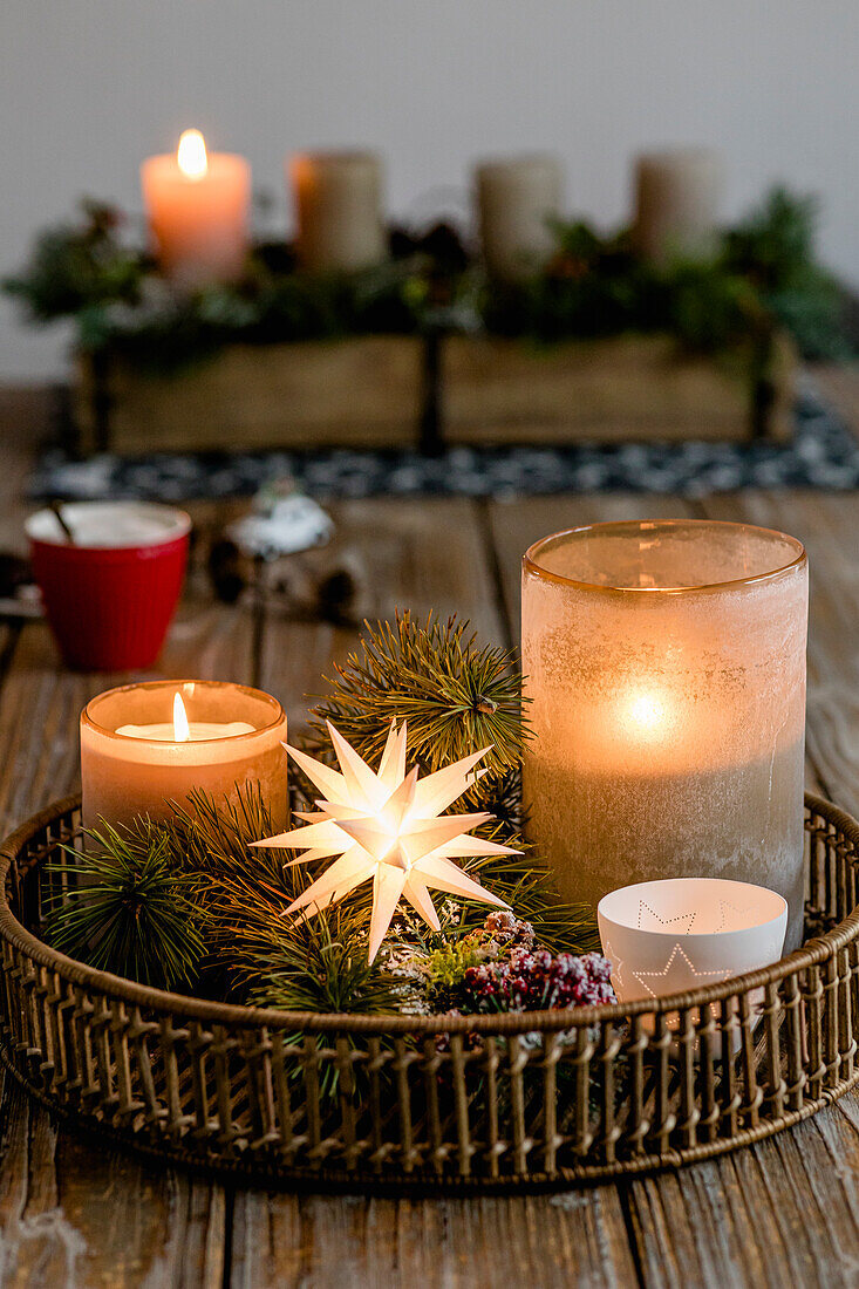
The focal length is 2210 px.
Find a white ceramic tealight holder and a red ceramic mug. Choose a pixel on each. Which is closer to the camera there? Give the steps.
White ceramic tealight holder: pixel (688, 935), depth ≈ 79.7 cm
Red ceramic mug: pixel (110, 579), depth ≈ 129.6 cm
Depths: 79.7 < 129.6
Answer: white ceramic tealight holder
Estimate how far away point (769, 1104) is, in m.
0.80
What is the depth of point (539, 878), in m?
0.88
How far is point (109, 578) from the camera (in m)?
1.29
